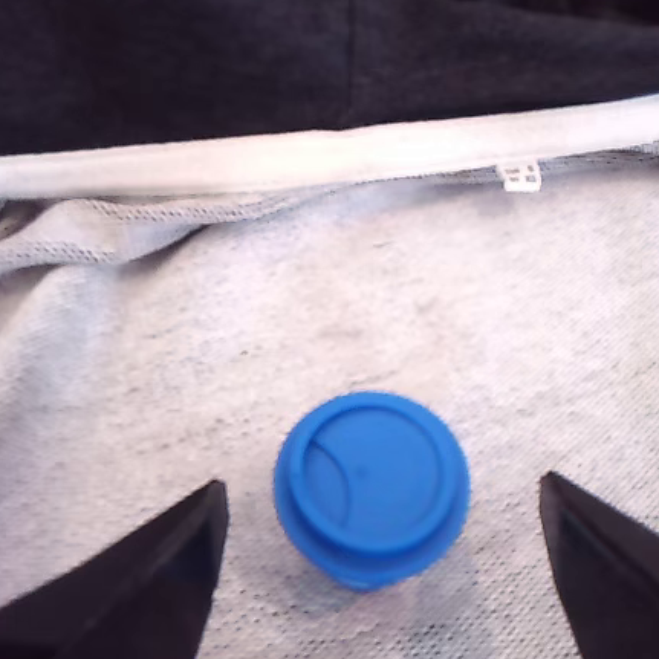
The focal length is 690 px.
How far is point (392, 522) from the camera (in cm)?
12.6
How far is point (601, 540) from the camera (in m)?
0.102
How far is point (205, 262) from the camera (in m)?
0.200
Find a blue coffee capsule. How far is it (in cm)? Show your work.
Pixel: (373, 490)
Endpoints: (305, 555), (441, 419)
Span in pixels = sqrt((441 - 305)**2 + (555 - 419)**2) = 192 px
Actual span ~ 3.7 cm
Depth = focal length * actual span / span in pixels = 690 * 3.7 / 192 = 13.3 cm
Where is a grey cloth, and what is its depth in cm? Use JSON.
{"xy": [624, 338], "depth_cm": 19.6}
